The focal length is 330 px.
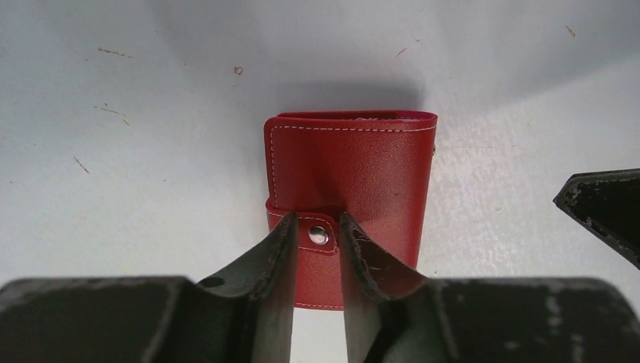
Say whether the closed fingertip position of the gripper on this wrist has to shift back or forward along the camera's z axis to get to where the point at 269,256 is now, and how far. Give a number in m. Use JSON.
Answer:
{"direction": "back", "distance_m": 0.056}

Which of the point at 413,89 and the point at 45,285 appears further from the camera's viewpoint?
the point at 413,89

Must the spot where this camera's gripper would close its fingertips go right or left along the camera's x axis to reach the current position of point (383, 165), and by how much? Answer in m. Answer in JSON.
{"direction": "right", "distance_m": 0.028}

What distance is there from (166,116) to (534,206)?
0.198 metres

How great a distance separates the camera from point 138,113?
16.1 centimetres

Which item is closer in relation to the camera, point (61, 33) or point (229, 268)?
point (229, 268)

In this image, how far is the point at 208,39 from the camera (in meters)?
0.144

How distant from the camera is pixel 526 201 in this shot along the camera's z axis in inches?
6.77

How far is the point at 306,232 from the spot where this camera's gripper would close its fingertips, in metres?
0.008

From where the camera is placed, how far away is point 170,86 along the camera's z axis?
15.4 centimetres

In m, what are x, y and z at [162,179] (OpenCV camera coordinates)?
(-0.087, -0.002, 0.177)

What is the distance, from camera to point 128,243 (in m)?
0.199

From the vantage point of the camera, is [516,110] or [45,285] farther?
[516,110]

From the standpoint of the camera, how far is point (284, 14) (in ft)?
0.454

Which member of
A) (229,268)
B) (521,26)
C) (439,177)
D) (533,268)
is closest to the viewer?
(229,268)

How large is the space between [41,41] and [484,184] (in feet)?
0.739

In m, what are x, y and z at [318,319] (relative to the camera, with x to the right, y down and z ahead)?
(-0.002, 0.093, 0.220)

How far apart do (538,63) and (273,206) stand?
0.135m

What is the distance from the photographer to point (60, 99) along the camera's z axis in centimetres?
16.0

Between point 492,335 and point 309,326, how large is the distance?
21.3cm

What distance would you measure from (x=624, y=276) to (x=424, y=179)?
0.151 m

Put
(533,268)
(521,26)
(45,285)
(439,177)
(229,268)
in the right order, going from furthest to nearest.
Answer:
(533,268)
(439,177)
(521,26)
(229,268)
(45,285)

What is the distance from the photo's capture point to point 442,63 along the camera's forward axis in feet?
0.471

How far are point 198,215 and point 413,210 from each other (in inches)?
4.71

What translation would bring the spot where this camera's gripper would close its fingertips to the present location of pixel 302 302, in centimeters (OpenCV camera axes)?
(-0.9, 4.7, 2.6)

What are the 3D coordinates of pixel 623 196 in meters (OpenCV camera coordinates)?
(0.094, 0.004, 0.099)

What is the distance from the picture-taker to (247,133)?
0.163 meters
